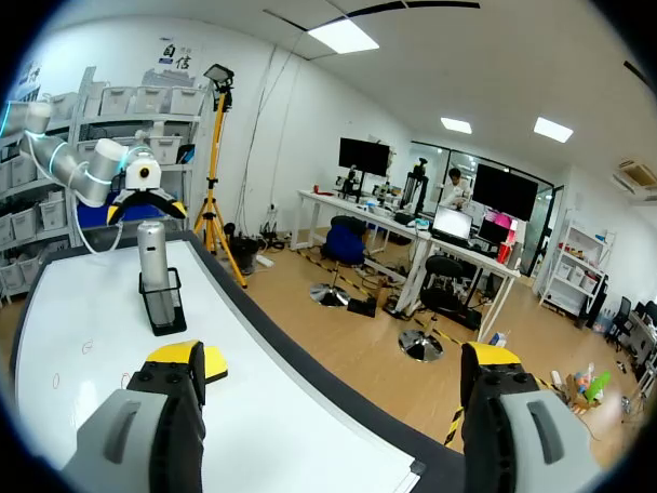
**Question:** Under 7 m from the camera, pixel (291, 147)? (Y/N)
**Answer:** Y

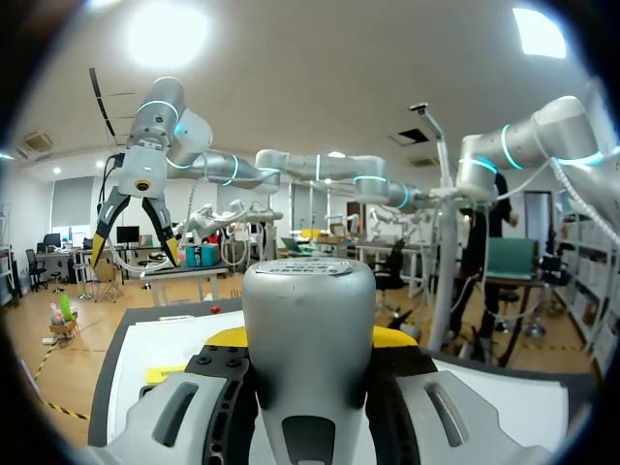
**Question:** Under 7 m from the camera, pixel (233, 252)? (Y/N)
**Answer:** Y

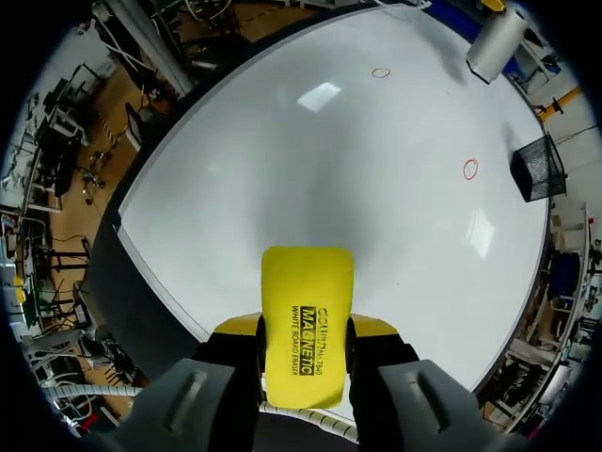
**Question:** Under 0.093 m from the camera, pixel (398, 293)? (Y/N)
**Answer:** N

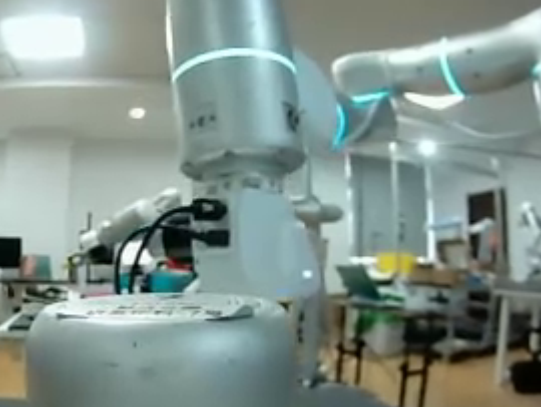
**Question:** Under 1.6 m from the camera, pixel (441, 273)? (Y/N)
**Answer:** N

